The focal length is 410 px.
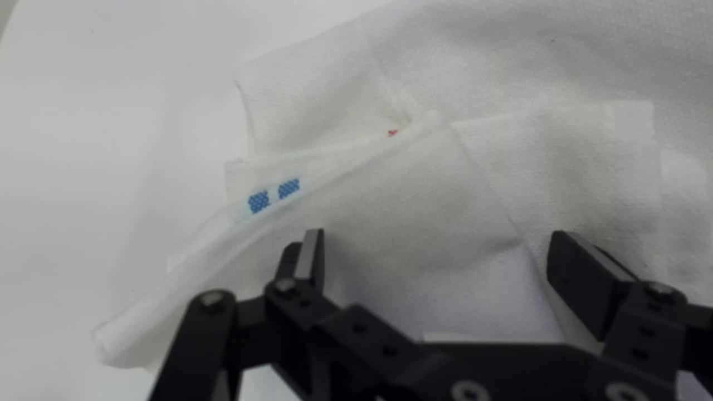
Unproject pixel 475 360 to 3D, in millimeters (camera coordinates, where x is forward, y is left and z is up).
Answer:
(91, -26, -35)

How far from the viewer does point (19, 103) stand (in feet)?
0.85

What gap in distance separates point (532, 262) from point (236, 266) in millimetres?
121

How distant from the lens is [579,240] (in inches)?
5.87

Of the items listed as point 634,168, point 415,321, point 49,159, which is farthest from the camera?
point 49,159

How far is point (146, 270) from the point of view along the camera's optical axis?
251mm

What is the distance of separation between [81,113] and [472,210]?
0.23 meters

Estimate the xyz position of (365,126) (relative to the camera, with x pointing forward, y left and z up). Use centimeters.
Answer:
(18.6, -0.3, 3.5)

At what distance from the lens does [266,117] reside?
0.626ft

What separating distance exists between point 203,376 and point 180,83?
0.18 m

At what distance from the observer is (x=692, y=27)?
0.14 metres

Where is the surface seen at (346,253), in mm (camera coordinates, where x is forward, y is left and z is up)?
(169, 5, -21)

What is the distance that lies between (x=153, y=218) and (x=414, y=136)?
0.551 feet

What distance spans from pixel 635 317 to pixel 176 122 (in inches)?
8.81

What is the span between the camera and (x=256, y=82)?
19.3 centimetres

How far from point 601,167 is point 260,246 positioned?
0.14 meters

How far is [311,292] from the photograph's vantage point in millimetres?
112

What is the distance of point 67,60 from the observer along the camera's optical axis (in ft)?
0.80

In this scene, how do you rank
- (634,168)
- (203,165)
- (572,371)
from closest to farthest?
(572,371)
(634,168)
(203,165)

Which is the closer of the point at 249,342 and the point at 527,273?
the point at 249,342

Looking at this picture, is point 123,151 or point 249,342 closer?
point 249,342

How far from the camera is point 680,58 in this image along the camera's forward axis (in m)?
0.14

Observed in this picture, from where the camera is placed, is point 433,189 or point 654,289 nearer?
point 654,289
